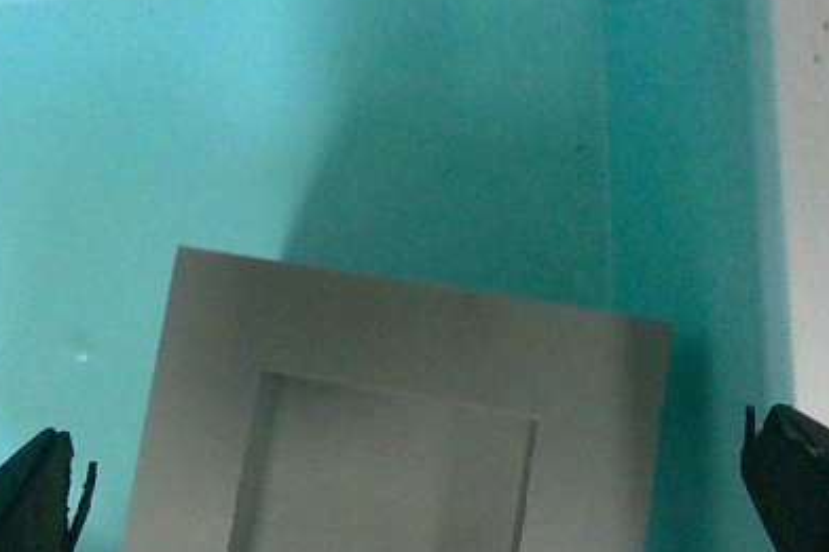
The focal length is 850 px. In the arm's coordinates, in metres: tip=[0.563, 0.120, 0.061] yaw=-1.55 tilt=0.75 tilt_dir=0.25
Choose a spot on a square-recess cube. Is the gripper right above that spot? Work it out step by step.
Square-recess cube: at (388, 517)
Going straight down, the gripper lands at: (412, 430)
Error right in the picture ~ -0.005 m
Error up in the picture ~ -0.016 m
Picture right, in the arm's axes = (cos(yaw), sin(yaw)) = (cos(-1.55), sin(-1.55)) = (0.021, -1.000)
Picture up, in the arm's axes = (-sin(yaw), cos(yaw)) = (1.000, 0.021)
Move = error right * picture right + error up * picture up = -0.005 * (0.021, -1.000) + (-0.016) * (1.000, 0.021) = (-0.016, 0.005) m
Goal = tip + move = (0.563, 0.120) + (-0.016, 0.005) = (0.547, 0.125) m
Length of the move = sqrt((-0.016)**2 + 0.005**2) = 0.017 m
Lined up (within 0.02 m)? 0.017 < 0.02, so yes
